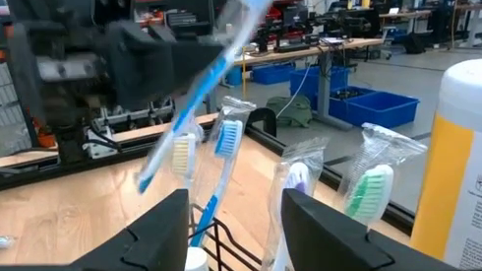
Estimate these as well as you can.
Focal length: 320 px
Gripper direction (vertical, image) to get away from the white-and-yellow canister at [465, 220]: up.
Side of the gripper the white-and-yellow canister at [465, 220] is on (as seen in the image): right
